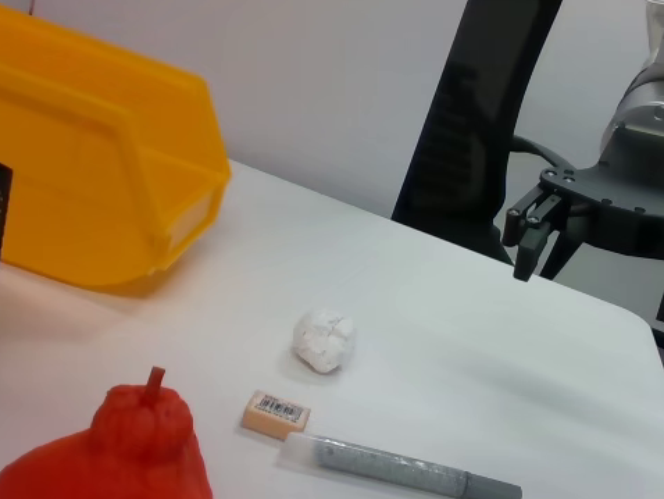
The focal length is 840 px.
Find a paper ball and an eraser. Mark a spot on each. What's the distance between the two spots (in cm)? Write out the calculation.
Paper ball: pixel (321, 341), depth ≈ 51.4 cm
Eraser: pixel (275, 413), depth ≈ 44.4 cm
Offset across the image ≈ 3.7 cm
Depth offset = 51.4 − 44.4 = 7.0 cm
Distance = √(offset across the image² + depth offset²) = √(3.7² + 7.0²) = 7.9 cm
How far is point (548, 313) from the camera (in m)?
0.753
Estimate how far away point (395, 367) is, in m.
0.564
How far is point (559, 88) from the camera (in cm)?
260.5
